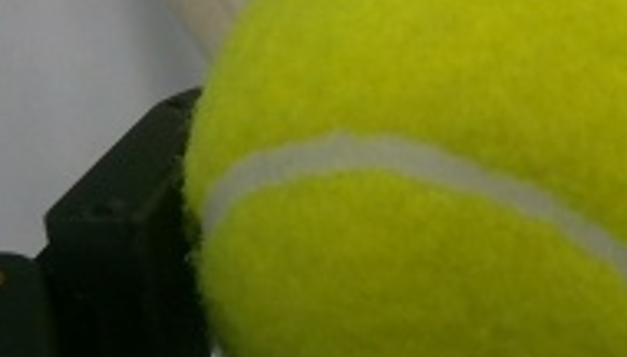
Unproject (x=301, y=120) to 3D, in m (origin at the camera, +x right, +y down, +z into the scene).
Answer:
(-0.001, -0.005, 0.061)

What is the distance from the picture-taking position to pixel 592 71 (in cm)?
5.2

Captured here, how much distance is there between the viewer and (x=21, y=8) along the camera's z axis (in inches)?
9.52

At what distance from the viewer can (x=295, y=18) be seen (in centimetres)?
6.5

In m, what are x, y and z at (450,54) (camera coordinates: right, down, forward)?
(0.011, -0.010, 0.055)

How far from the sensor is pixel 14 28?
0.240m

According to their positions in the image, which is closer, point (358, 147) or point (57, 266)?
point (358, 147)

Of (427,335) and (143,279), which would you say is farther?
(143,279)

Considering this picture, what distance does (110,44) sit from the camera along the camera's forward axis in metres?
0.230

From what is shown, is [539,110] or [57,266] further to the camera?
[57,266]

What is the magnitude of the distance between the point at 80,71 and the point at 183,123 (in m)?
0.144

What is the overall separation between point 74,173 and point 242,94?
0.165 metres

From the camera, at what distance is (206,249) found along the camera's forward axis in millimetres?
71

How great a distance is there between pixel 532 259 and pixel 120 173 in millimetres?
50

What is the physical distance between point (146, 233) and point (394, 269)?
0.101ft

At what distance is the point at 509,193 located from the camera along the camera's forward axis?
0.178 feet

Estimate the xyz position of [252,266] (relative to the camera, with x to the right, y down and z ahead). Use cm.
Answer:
(-0.5, 0.8, 6.6)

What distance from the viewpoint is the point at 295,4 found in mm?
66

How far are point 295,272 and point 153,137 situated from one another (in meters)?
0.039

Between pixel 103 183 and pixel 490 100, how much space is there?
4.8cm

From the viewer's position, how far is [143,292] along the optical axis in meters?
0.079

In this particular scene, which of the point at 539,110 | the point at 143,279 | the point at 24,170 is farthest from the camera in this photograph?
the point at 24,170

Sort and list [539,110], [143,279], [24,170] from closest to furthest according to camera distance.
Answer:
[539,110] → [143,279] → [24,170]
